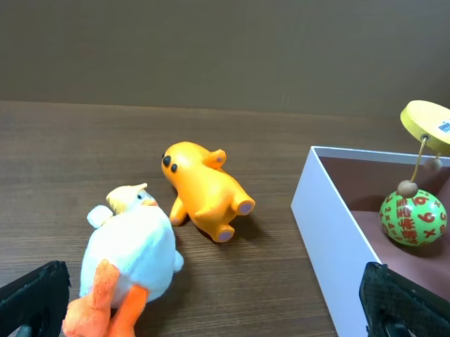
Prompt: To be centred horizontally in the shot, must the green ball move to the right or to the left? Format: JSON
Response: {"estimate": "left"}

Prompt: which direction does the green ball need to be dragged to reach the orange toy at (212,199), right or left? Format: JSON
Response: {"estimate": "left"}

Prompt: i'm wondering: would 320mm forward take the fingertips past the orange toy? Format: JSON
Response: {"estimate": true}

